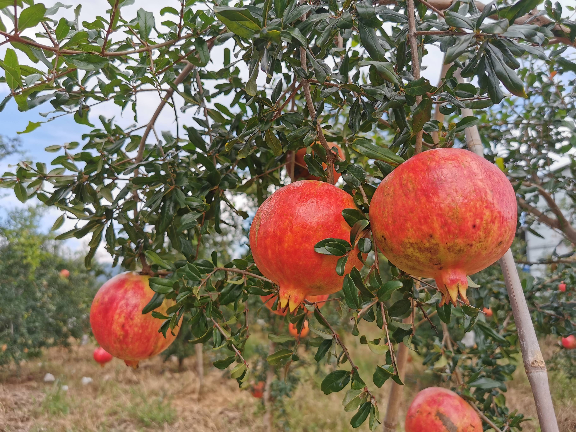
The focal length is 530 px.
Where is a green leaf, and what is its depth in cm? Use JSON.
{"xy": [376, 151], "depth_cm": 40.2}
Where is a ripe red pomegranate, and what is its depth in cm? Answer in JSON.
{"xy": [445, 217], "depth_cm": 34.9}
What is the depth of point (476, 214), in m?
0.35
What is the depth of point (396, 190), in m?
0.37
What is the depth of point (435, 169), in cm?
35.9
